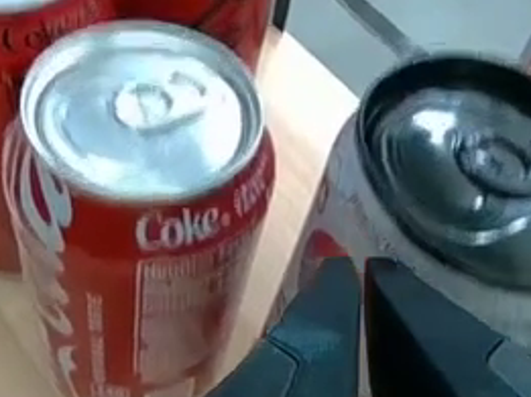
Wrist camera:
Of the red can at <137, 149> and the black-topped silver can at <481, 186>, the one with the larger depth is the red can.
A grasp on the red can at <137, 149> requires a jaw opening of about 0.06 metres.
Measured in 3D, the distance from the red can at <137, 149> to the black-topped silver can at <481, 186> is 0.07 metres.
